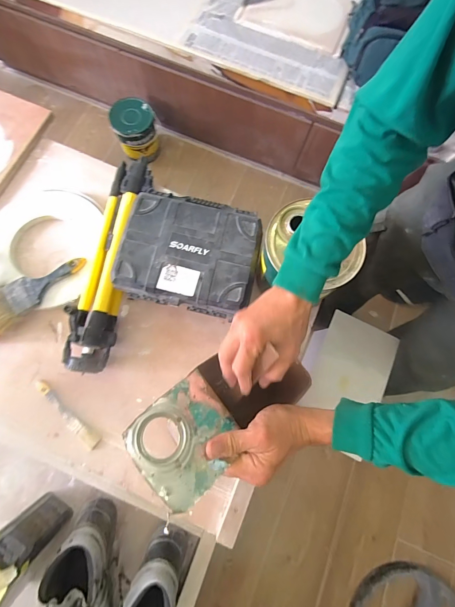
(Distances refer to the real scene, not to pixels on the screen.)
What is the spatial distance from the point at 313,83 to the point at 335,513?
140.4 centimetres

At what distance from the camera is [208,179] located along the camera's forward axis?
4.305 ft

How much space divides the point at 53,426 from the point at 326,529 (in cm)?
95.7

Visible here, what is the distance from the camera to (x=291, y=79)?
2.875 ft

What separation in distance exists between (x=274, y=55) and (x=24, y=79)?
1230mm

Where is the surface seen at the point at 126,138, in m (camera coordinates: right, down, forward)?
(-0.396, -0.667, 1.135)

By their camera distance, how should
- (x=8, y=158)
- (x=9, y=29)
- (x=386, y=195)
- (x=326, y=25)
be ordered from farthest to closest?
(x=9, y=29), (x=326, y=25), (x=8, y=158), (x=386, y=195)

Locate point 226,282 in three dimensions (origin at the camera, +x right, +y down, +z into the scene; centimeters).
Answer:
(-0.1, -5.1, 57.7)

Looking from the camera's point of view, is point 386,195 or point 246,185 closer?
point 386,195

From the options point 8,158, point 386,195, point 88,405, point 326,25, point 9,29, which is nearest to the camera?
point 386,195

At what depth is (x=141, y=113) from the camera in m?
1.132

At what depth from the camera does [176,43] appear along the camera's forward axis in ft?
2.896

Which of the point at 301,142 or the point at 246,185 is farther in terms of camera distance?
the point at 246,185

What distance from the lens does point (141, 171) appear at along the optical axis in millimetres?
676

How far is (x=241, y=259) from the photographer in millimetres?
581

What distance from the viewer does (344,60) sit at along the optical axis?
2.927ft

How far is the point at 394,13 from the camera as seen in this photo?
2.244 ft

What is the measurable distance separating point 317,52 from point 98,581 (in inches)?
57.73

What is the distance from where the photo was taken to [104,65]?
42.39 inches

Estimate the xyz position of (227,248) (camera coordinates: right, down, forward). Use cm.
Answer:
(0.1, -11.5, 58.4)

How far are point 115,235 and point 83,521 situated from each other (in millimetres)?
611

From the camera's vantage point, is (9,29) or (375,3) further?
(9,29)

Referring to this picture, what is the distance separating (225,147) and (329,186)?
109.8 cm
